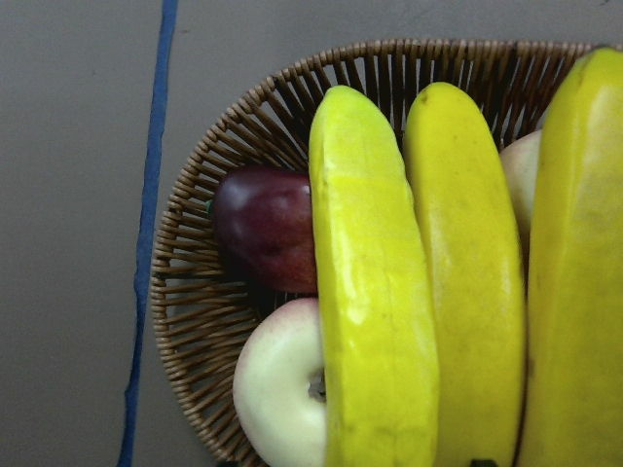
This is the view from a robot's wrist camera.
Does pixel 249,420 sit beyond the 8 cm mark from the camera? yes
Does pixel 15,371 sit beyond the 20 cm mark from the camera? yes
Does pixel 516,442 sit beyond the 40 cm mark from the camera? no
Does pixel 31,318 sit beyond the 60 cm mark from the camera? no
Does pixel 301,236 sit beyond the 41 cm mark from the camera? no
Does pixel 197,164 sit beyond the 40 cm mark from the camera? no
